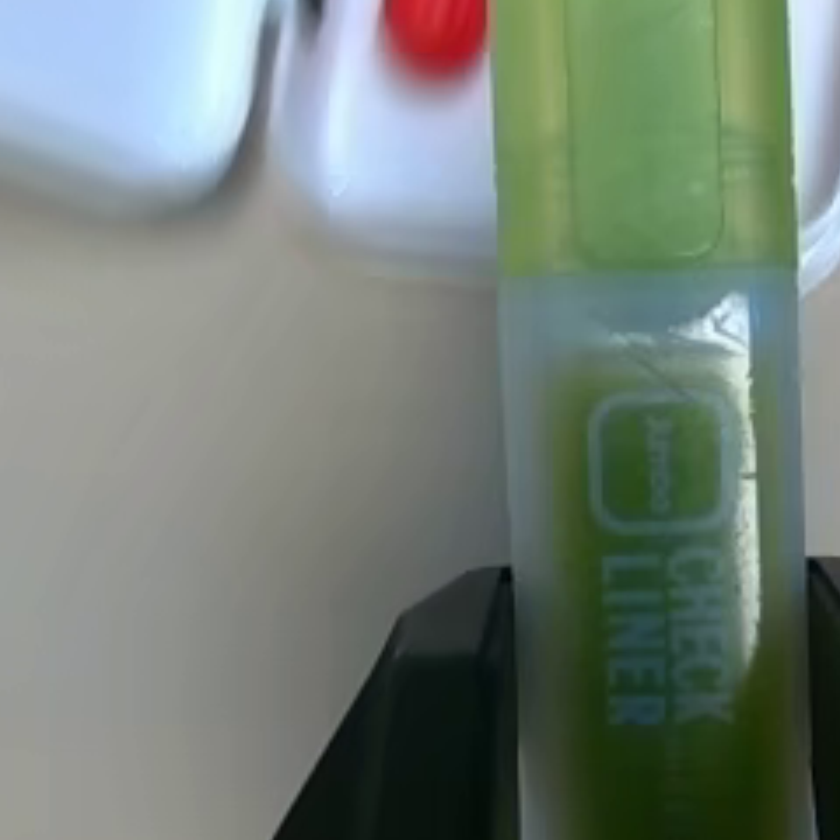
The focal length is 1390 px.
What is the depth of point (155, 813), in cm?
20.8
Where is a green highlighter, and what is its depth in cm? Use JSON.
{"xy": [642, 110], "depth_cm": 11.2}
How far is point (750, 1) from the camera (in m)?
0.11
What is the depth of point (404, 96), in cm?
20.2
